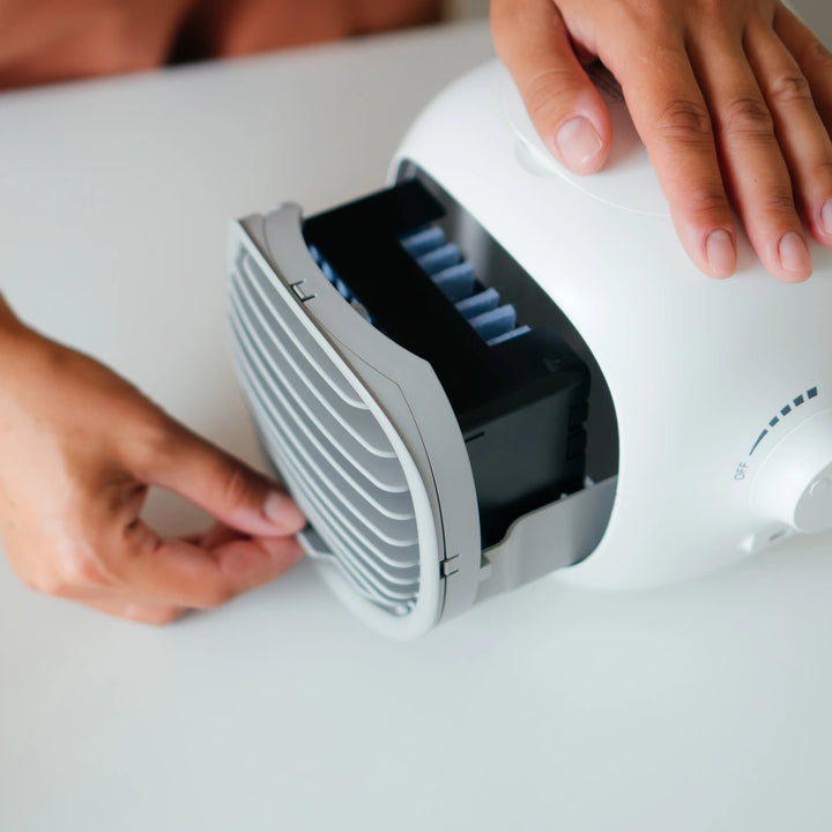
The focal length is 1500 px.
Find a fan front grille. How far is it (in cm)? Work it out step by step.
Position in the image: (325, 444)
Edges: (238, 250), (408, 610)
Apparent size = sqrt((408 - 238)^2 + (610 - 250)^2) = 398 px
True size: about 13.0 cm
Depth = focal length * true size / apparent size = 1500 * 13.0 / 398 = 49.0 cm
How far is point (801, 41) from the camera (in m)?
0.517
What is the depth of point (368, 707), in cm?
52.3
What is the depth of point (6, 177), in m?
0.692
